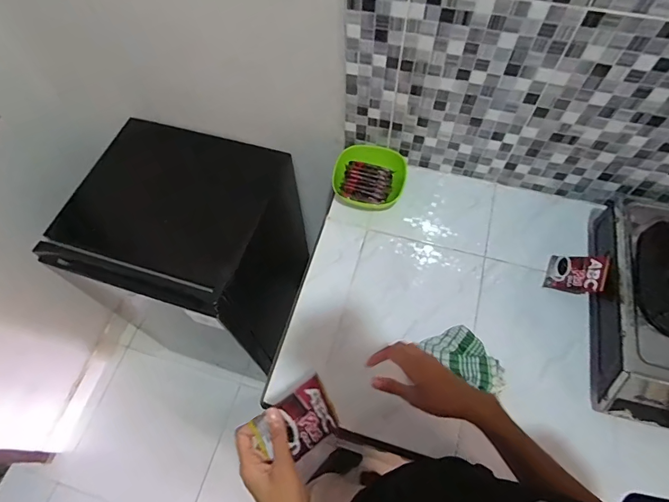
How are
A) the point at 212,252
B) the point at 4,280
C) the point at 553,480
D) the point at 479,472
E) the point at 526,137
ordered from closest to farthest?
the point at 553,480 < the point at 479,472 < the point at 526,137 < the point at 212,252 < the point at 4,280

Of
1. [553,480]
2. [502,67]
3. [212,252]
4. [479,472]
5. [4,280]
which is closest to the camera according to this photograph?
[553,480]

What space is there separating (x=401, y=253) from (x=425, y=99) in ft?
0.985

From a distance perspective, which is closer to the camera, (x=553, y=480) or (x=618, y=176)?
(x=553, y=480)

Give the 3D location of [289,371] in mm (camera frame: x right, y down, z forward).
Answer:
(-80, 210, 717)

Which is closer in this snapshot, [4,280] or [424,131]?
[424,131]

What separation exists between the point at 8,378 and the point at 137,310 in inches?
16.79

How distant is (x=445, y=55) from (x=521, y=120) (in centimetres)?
19.2

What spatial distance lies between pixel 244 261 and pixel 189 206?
17.7cm

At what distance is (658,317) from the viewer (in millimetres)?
653

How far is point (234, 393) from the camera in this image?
155.4 centimetres

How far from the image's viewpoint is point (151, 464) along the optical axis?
1421 millimetres

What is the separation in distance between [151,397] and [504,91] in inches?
59.25

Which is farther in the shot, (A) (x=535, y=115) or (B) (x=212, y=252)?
(B) (x=212, y=252)

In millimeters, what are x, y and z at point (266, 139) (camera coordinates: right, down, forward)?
(-177, -290, 1060)

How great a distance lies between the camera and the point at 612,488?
0.694 metres

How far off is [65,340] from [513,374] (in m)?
1.459

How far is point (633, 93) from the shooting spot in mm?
657

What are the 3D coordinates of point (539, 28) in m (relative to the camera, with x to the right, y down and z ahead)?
(0.302, -0.329, 0.616)

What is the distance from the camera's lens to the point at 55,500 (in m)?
1.338

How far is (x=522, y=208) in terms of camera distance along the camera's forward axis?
884 millimetres

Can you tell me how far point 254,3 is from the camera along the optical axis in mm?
857

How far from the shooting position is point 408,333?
31.33 inches
